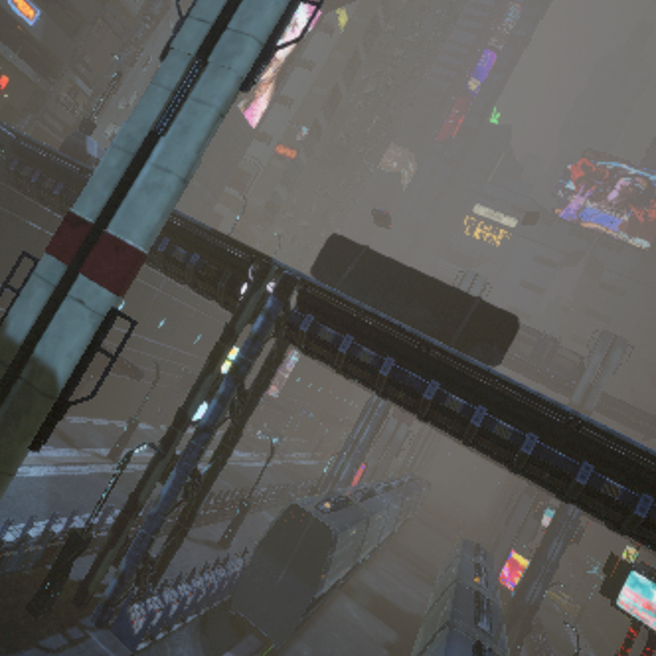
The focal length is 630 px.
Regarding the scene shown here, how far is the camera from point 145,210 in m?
13.0

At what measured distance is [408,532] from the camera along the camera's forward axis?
3007 inches

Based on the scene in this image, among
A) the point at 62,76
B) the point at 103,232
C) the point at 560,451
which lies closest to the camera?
the point at 103,232

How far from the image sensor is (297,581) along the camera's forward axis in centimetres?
2593

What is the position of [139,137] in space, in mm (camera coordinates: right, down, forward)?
(-4290, -4330, 13393)

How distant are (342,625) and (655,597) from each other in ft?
54.5

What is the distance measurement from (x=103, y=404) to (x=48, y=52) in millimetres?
22179

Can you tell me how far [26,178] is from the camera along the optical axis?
23.2 m

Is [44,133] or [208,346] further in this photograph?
[208,346]

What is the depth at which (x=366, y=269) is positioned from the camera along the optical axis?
83.2ft

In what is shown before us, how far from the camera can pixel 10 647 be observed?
16.1 metres

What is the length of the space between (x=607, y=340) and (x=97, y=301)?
64488 mm

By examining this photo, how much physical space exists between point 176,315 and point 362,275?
836 inches

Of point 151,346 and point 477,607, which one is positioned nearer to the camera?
point 477,607

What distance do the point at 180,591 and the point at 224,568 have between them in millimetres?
4476

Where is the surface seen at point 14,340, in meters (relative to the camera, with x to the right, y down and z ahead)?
(-6.89, 0.28, 13.11)

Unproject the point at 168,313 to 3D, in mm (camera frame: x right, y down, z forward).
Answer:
(-10913, -1113, 41828)

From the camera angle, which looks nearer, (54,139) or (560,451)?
(560,451)

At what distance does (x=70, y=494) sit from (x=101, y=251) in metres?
17.3

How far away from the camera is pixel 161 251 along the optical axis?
20934 millimetres

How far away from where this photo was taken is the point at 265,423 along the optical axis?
220ft

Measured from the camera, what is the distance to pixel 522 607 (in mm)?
45022

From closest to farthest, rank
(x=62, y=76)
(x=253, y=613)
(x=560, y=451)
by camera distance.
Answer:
(x=560, y=451)
(x=253, y=613)
(x=62, y=76)
